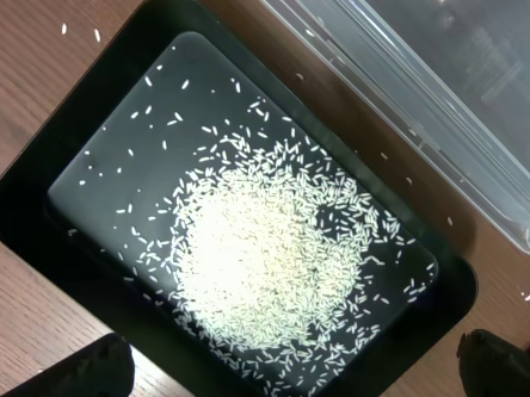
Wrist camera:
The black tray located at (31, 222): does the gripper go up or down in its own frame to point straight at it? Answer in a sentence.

In the end effector's frame, the vertical direction toward the black tray located at (31, 222) is down.

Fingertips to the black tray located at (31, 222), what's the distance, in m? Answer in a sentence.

From the end effector fingertips to the black tray located at (31, 222) it is 0.244 meters.

